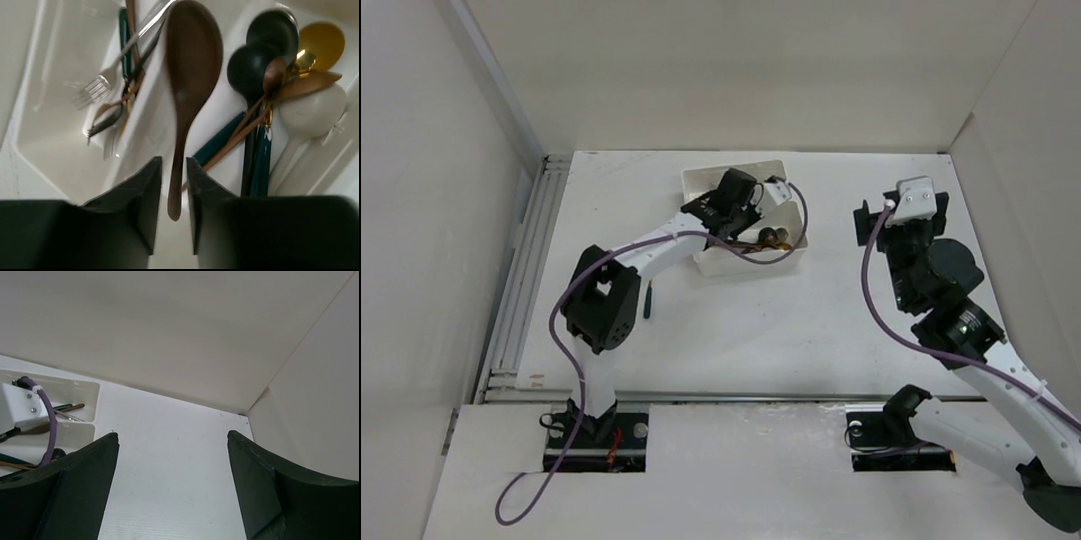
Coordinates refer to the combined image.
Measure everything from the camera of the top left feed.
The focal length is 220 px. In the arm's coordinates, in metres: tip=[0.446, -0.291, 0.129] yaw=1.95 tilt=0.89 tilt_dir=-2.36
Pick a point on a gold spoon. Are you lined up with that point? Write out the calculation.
Gold spoon: at (322, 38)
Spot straight below the gripper: (211, 146)
Gap right in the picture ≈ 0.093 m
Gap up in the picture ≈ 0.094 m
Picture right, in the arm's axes = (cos(yaw), sin(yaw)) = (cos(1.95), sin(1.95)) = (-0.370, 0.929)
Picture up, in the arm's axes = (-sin(yaw), cos(yaw)) = (-0.929, -0.370)
Move = gap right · picture right + gap up · picture up = 0.093 · (-0.370, 0.929) + 0.094 · (-0.929, -0.370) = (-0.122, 0.052) m
Goal = tip + move = (0.446, -0.291) + (-0.122, 0.052) = (0.324, -0.239) m
Distance to move = √((-0.122)² + 0.052²) = 0.133 m
Lined up (within 0.02 m)? 0.133 ≥ 0.02, so no
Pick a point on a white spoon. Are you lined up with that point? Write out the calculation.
White spoon: at (313, 109)
Spot straight below the gripper: (211, 146)
Gap right in the picture ≈ 0.087 m
Gap up in the picture ≈ 0.035 m
Picture right, in the arm's axes = (cos(yaw), sin(yaw)) = (cos(1.95), sin(1.95)) = (-0.370, 0.929)
Picture up, in the arm's axes = (-sin(yaw), cos(yaw)) = (-0.929, -0.370)
Move = gap right · picture right + gap up · picture up = 0.087 · (-0.370, 0.929) + 0.035 · (-0.929, -0.370) = (-0.065, 0.068) m
Goal = tip + move = (0.446, -0.291) + (-0.065, 0.068) = (0.381, -0.223) m
Distance to move = √((-0.065)² + 0.068²) = 0.094 m
Lined up (within 0.02 m)? 0.094 ≥ 0.02, so no
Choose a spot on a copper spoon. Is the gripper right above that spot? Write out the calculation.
Copper spoon: at (305, 82)
Spot straight below the gripper: (211, 146)
Gap right in the picture ≈ 0.081 m
Gap up in the picture ≈ 0.055 m
Picture right, in the arm's axes = (cos(yaw), sin(yaw)) = (cos(1.95), sin(1.95)) = (-0.370, 0.929)
Picture up, in the arm's axes = (-sin(yaw), cos(yaw)) = (-0.929, -0.370)
Move = gap right · picture right + gap up · picture up = 0.081 · (-0.370, 0.929) + 0.055 · (-0.929, -0.370) = (-0.081, 0.055) m
Goal = tip + move = (0.446, -0.291) + (-0.081, 0.055) = (0.365, -0.236) m
Distance to move = √((-0.081)² + 0.055²) = 0.098 m
Lined up (within 0.02 m)? 0.098 ≥ 0.02, so no
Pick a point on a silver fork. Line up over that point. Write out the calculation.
Silver fork: at (92, 90)
Spot straight below the gripper: (211, 146)
Gap right in the picture ≈ -0.154 m
Gap up in the picture ≈ 0.066 m
Picture right, in the arm's axes = (cos(yaw), sin(yaw)) = (cos(1.95), sin(1.95)) = (-0.370, 0.929)
Picture up, in the arm's axes = (-sin(yaw), cos(yaw)) = (-0.929, -0.370)
Move = gap right · picture right + gap up · picture up = -0.154 · (-0.370, 0.929) + 0.066 · (-0.929, -0.370) = (-0.004, -0.167) m
Goal = tip + move = (0.446, -0.291) + (-0.004, -0.167) = (0.442, -0.458) m
Distance to move = √((-0.004)² + (-0.167)²) = 0.167 m
Lined up before moving (within 0.02 m)? 0.167 ≥ 0.02, so no
